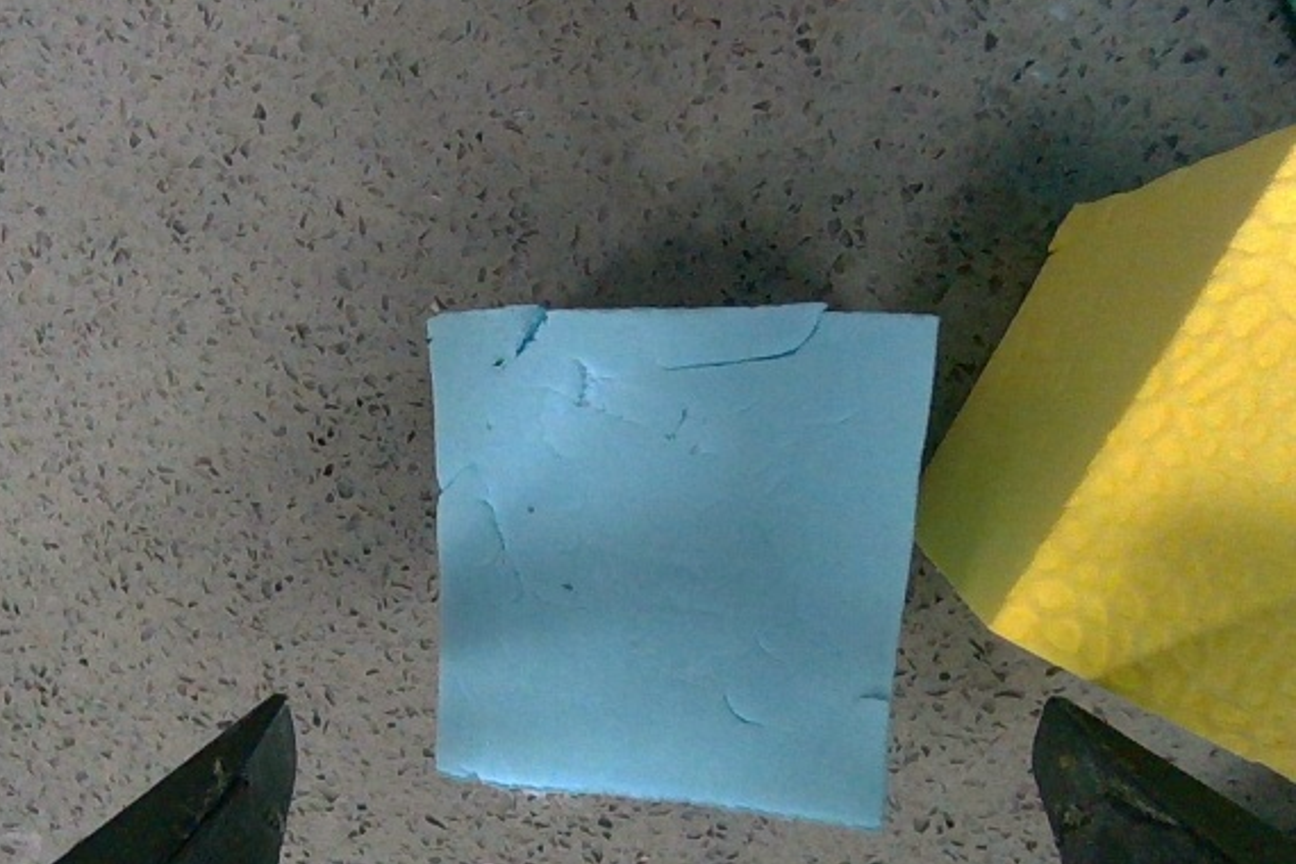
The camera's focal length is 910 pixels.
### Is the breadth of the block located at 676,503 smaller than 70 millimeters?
yes

